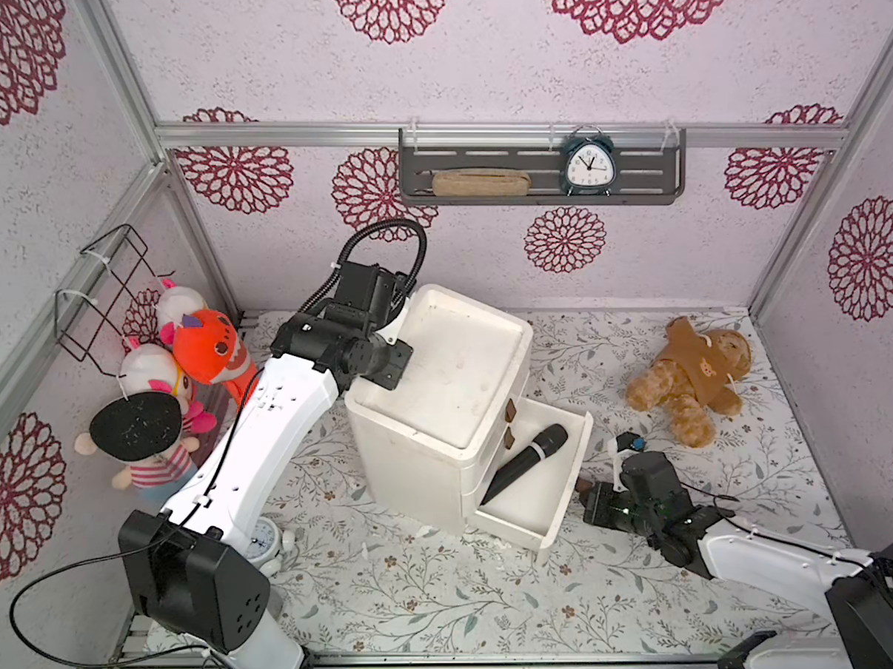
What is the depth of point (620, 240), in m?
1.149
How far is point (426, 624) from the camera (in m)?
0.824
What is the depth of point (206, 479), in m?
0.457
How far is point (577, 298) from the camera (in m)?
1.270
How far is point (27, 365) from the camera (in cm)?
66.3
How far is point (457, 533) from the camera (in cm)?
91.2
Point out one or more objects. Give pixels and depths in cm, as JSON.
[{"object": "white plush doll striped shirt", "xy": [144, 367], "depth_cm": 87.0}, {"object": "black haired plush doll", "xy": [141, 430], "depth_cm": 78.0}, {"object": "pink eared white plush", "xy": [175, 302], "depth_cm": 96.7}, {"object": "teal alarm clock", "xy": [589, 163], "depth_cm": 91.5}]
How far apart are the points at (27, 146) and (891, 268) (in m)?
1.265
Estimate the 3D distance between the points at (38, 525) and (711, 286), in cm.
128.2
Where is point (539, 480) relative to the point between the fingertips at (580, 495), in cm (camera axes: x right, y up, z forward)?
-6.0, 1.1, 6.5
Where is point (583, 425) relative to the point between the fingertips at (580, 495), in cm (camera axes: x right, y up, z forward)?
1.6, 11.1, 5.1
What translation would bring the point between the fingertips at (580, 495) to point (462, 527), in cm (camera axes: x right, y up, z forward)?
-19.6, -5.2, -0.3
